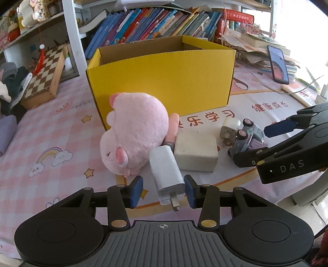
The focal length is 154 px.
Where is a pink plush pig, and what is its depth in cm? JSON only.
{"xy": [135, 131], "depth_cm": 16.6}
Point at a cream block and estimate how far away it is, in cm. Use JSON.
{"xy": [195, 151], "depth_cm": 17.9}
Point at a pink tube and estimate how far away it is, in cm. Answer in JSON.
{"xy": [172, 129], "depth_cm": 21.4}
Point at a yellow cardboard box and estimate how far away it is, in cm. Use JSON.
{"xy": [161, 81], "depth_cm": 21.2}
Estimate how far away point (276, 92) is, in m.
0.349
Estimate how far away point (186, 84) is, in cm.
22.9
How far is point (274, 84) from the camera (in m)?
0.391
